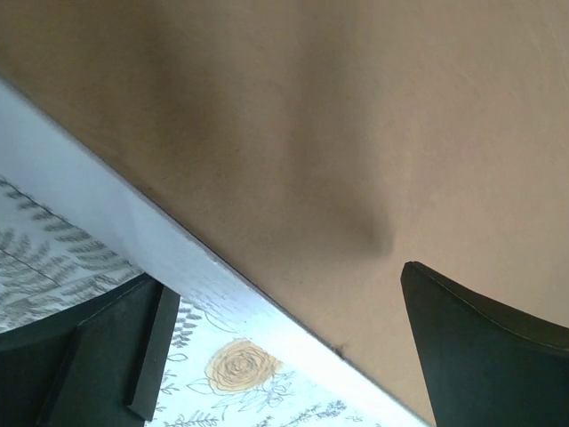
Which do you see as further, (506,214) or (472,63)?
(506,214)

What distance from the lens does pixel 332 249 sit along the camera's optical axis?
16.1 cm

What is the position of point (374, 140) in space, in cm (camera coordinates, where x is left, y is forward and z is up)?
(-3.4, 14.3, 2.7)

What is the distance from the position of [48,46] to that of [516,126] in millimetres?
180

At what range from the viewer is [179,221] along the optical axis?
12.7 cm

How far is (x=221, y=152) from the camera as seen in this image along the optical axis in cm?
12.3

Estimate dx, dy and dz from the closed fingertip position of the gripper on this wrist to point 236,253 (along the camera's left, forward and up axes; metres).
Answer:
(0.020, -0.008, 0.006)

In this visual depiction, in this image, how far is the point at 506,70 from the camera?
15.3cm

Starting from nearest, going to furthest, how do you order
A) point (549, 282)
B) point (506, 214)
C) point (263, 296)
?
1. point (263, 296)
2. point (506, 214)
3. point (549, 282)

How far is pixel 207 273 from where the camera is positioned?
0.140 metres

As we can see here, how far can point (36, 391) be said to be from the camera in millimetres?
67

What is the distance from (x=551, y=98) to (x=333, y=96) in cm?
11.5

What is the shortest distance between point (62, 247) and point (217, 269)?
5.3 cm

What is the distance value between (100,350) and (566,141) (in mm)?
223

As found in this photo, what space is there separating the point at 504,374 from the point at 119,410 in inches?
3.58

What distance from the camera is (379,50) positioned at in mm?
127

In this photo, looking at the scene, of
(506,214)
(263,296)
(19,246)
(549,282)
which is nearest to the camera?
(19,246)

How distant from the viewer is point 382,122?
14.1 cm

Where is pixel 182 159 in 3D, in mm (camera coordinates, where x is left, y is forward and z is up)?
(31, 119, 17)

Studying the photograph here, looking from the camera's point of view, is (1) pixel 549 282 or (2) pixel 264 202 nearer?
(2) pixel 264 202

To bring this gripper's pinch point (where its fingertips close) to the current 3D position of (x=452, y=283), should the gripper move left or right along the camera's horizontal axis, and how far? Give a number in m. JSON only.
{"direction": "right", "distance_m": 0.047}

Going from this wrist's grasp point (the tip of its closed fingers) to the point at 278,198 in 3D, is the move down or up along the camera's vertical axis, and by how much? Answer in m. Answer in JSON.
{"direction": "up", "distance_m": 0.026}

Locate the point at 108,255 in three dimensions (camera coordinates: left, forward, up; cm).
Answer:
(6.4, 14.1, -1.5)

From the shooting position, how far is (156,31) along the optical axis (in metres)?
0.102

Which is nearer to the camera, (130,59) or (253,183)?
(130,59)

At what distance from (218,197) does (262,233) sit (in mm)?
23

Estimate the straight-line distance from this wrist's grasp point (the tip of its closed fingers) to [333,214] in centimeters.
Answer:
2.6
